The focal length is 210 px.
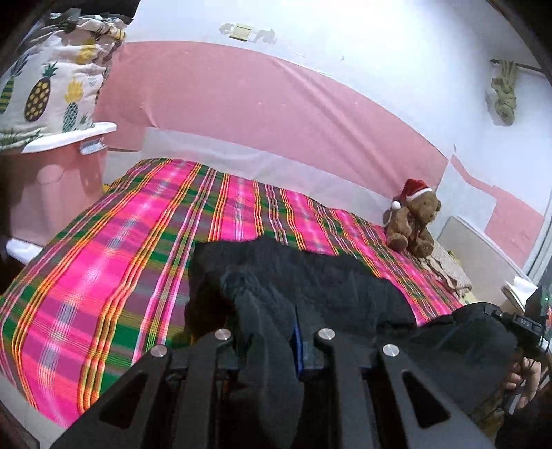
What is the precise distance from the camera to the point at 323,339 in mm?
76

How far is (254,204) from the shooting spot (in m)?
0.77

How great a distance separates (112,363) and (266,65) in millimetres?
1073

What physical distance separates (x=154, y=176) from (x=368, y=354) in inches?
30.36

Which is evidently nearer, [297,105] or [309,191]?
[297,105]

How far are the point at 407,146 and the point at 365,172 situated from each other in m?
0.33

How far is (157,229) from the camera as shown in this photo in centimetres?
43.8

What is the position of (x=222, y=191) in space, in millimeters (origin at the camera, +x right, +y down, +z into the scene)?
(-182, -164, 744)

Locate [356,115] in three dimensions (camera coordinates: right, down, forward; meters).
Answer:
(0.407, -0.595, 0.856)

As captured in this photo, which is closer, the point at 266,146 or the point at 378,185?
the point at 266,146

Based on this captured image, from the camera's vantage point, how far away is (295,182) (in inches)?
39.95

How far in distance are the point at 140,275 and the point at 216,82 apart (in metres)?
0.85

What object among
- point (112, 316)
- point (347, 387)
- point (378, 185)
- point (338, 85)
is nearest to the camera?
point (347, 387)

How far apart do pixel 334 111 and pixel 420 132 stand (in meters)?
0.57

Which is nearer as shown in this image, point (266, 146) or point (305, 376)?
point (305, 376)

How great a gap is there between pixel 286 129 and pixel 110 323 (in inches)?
37.30

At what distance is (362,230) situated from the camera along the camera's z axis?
1005 millimetres

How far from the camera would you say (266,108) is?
0.82 meters

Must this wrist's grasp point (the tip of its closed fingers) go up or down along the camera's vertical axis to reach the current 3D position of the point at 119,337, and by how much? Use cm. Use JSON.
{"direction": "down", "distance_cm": 9.7}

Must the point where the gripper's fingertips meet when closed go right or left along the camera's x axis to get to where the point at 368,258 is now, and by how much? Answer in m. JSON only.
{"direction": "right", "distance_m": 0.373}

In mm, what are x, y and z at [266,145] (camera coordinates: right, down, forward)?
(-31, -419, 908)

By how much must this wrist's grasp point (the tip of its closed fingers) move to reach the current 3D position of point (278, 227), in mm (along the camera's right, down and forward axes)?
(20, -67, 575)

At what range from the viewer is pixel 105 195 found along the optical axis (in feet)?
1.63

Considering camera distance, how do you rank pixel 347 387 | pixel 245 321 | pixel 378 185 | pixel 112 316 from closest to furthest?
pixel 347 387
pixel 245 321
pixel 112 316
pixel 378 185

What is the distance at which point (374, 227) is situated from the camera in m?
1.11

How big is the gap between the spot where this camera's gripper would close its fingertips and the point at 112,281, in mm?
301

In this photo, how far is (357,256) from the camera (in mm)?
737
